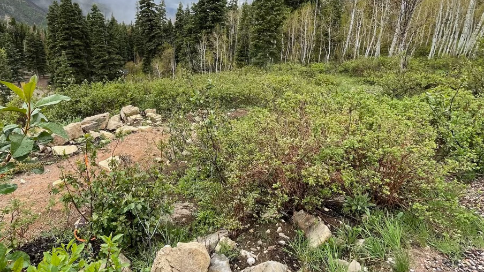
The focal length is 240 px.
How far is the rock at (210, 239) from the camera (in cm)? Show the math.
Opposite edges: (227, 230), (207, 251)
Physical span: about 30.6 cm
Apparent span = sqrt((227 - 207)^2 + (251 - 230)^2) = 29 px
Depth = focal length * physical span / apparent span = 240 * 30.6 / 29 = 253.2 cm
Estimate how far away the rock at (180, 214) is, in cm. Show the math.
Opposite edges: (170, 215), (194, 214)
Physical span: about 31.0 cm
Apparent span = sqrt((194 - 170)^2 + (215 - 214)^2) = 24 px
Depth = focal length * physical span / apparent span = 240 * 31.0 / 24 = 310.0 cm
